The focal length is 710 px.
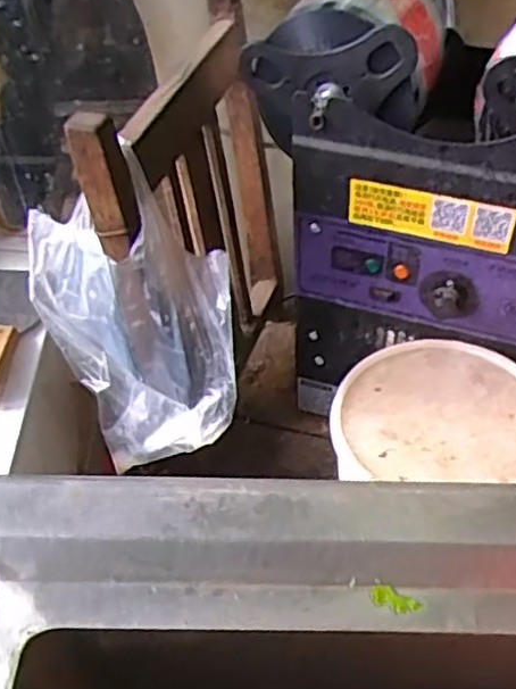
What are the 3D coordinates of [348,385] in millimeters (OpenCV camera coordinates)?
(90, 42, 697)

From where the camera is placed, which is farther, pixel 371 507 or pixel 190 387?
pixel 190 387

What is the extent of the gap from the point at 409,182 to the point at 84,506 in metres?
0.413

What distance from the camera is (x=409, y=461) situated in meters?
0.628

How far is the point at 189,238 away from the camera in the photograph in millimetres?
719

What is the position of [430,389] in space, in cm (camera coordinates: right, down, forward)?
(17.2, 4.5, 69.8)

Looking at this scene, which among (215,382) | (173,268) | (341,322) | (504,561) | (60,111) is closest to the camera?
(504,561)

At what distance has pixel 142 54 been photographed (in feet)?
2.844

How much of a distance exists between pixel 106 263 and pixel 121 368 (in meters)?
0.130

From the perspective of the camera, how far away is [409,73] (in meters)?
0.617

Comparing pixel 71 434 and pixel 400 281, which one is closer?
pixel 400 281

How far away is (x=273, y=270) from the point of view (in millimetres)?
980

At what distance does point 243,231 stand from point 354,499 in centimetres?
59.6

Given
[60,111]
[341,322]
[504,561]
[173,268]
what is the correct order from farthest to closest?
[60,111]
[341,322]
[173,268]
[504,561]

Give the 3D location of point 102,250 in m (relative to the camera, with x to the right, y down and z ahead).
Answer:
(-0.133, -0.079, 0.627)

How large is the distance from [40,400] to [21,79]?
38.2 cm

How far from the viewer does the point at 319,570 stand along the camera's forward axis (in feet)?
1.221

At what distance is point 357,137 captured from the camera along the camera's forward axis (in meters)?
0.638

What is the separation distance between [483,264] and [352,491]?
0.345 meters

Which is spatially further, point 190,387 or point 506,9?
point 506,9

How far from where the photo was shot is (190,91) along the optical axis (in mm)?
696

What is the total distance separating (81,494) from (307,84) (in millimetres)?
429

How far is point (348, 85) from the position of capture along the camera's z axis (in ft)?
2.126
